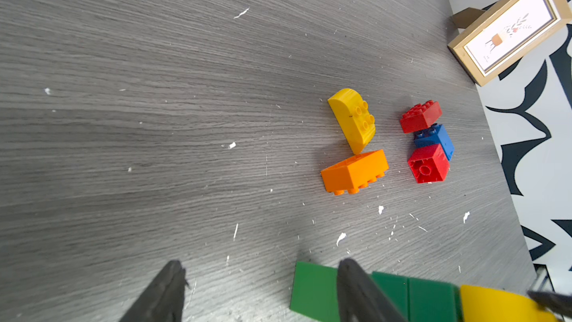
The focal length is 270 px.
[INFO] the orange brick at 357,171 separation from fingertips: 0.16 m
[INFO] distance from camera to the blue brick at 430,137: 0.36 m
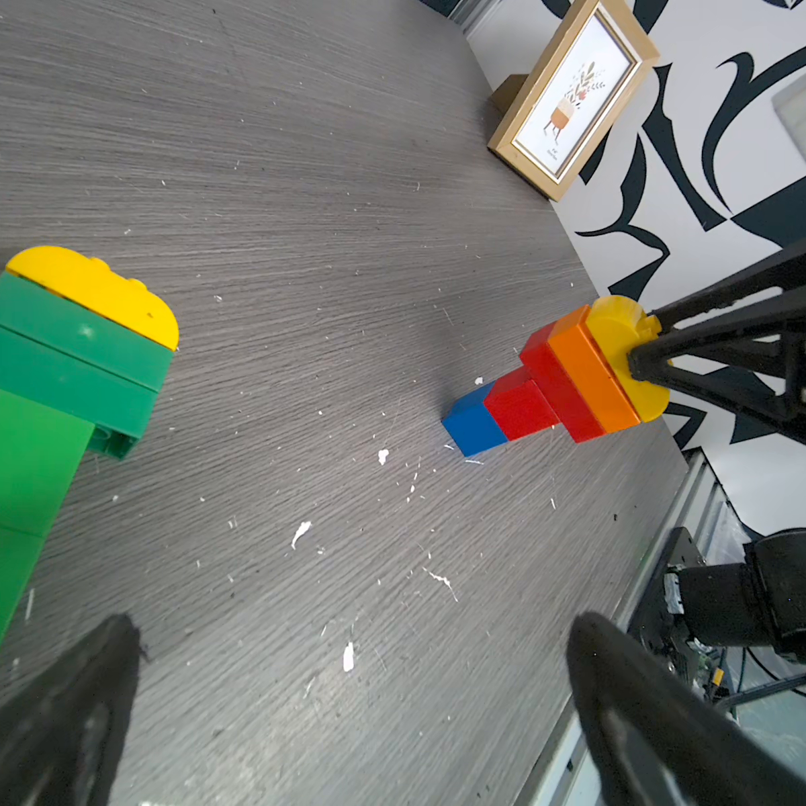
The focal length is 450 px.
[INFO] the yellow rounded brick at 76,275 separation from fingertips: 0.16 m
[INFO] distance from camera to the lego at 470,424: 0.31 m
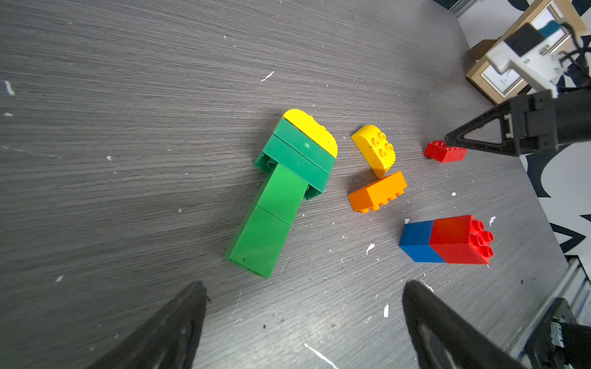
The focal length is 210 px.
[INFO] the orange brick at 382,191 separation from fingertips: 0.15 m
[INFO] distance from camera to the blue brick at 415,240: 0.24 m
